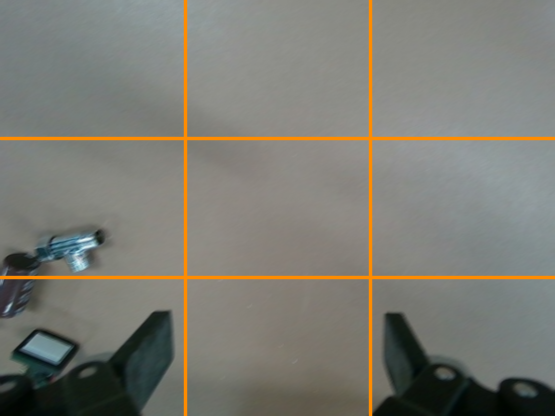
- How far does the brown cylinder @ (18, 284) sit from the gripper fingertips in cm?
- around 33.3 centimeters
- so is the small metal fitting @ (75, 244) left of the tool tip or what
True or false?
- true
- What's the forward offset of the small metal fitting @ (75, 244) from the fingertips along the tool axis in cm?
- around 18.4 centimeters
